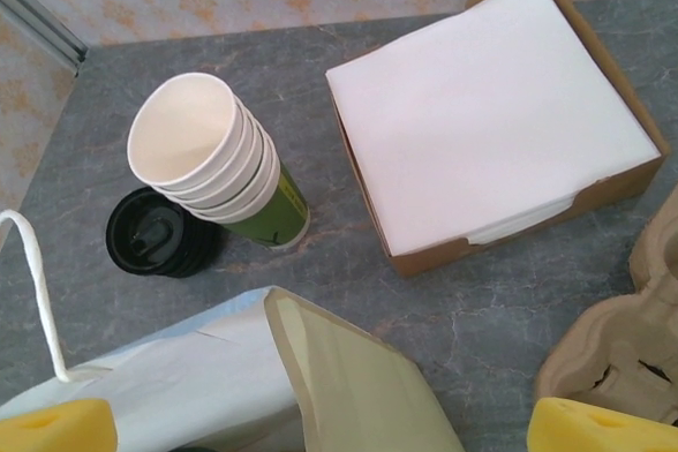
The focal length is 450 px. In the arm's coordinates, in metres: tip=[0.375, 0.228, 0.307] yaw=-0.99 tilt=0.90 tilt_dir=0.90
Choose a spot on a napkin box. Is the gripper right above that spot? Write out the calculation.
Napkin box: at (628, 183)
Spot straight below the gripper: (460, 428)
Error right in the image ≈ 0.142 m
Error up in the image ≈ 0.166 m
Image right, in the arm's axes = (cos(yaw), sin(yaw)) = (cos(-0.99), sin(-0.99)) = (0.549, -0.836)
Image up, in the arm's axes = (-sin(yaw), cos(yaw)) = (0.836, 0.549)
Move = error right · image right + error up · image up = 0.142 · (0.549, -0.836) + 0.166 · (0.836, 0.549) = (0.217, -0.028) m
Goal = tip + move = (0.375, 0.228) + (0.217, -0.028) = (0.592, 0.200) m
Distance to move = √(0.217² + (-0.028)²) = 0.219 m
Lined up (within 0.02 m)? 0.219 ≥ 0.02, so no
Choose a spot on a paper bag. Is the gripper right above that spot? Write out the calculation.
Paper bag: at (262, 373)
Spot straight below the gripper: (460, 428)
Error right in the image ≈ -0.077 m
Error up in the image ≈ 0.025 m
Image right, in the arm's axes = (cos(yaw), sin(yaw)) = (cos(-0.99), sin(-0.99)) = (0.549, -0.836)
Image up, in the arm's axes = (-sin(yaw), cos(yaw)) = (0.836, 0.549)
Move = error right · image right + error up · image up = -0.077 · (0.549, -0.836) + 0.025 · (0.836, 0.549) = (-0.021, 0.078) m
Goal = tip + move = (0.375, 0.228) + (-0.021, 0.078) = (0.354, 0.306) m
Distance to move = √((-0.021)² + 0.078²) = 0.081 m
Lined up (within 0.02 m)? 0.081 ≥ 0.02, so no
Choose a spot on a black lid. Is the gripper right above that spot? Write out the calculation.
Black lid: at (151, 238)
Spot straight below the gripper: (460, 428)
Error right in the image ≈ -0.275 m
Error up in the image ≈ 0.179 m
Image right, in the arm's axes = (cos(yaw), sin(yaw)) = (cos(-0.99), sin(-0.99)) = (0.549, -0.836)
Image up, in the arm's axes = (-sin(yaw), cos(yaw)) = (0.836, 0.549)
Move = error right · image right + error up · image up = -0.275 · (0.549, -0.836) + 0.179 · (0.836, 0.549) = (-0.001, 0.328) m
Goal = tip + move = (0.375, 0.228) + (-0.001, 0.328) = (0.374, 0.556) m
Distance to move = √((-0.001)² + 0.328²) = 0.328 m
Lined up (within 0.02 m)? 0.328 ≥ 0.02, so no
